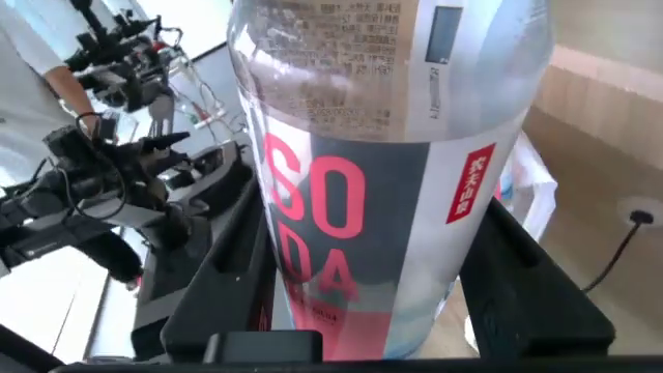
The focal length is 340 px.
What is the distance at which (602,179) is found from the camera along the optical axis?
54.5 cm

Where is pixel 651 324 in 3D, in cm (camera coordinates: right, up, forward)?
(37.5, -16.4, 39.0)

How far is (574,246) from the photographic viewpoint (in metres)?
0.489

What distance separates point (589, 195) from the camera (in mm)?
535

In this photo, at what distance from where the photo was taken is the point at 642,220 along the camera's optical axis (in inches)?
18.77

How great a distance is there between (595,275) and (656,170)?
0.185m

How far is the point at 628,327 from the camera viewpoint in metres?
0.396

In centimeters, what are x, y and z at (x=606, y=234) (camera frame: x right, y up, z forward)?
(40.1, -7.3, 48.2)

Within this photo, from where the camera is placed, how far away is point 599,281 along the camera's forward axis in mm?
442

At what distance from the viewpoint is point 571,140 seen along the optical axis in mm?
599

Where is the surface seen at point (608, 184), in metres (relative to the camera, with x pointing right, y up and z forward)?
(0.448, -0.001, 0.536)

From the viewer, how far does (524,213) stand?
0.446 meters

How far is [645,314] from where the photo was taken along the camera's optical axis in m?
0.398
